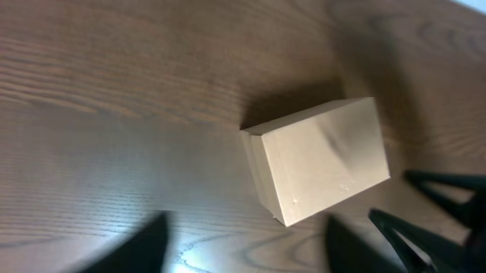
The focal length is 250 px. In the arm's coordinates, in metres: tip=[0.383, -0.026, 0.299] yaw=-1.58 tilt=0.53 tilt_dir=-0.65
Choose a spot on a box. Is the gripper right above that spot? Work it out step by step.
Box: at (314, 150)
Spot straight below the gripper: (177, 150)
Gap right in the image ≈ 0.178 m
Gap up in the image ≈ 0.007 m
Image right, in the arm's axes = (cos(yaw), sin(yaw)) = (cos(-1.58), sin(-1.58)) = (-0.009, -1.000)
Image up, in the arm's axes = (-sin(yaw), cos(yaw)) = (1.000, -0.009)
Move = gap right × image right + gap up × image up = 0.178 × (-0.009, -1.000) + 0.007 × (1.000, -0.009) = (0.005, -0.178) m
New position = tip + move = (0.383, -0.026) + (0.005, -0.178) = (0.388, -0.204) m
Distance to move = √(0.005² + (-0.178)²) = 0.178 m
Lined up (within 0.02 m)? 0.178 ≥ 0.02, so no
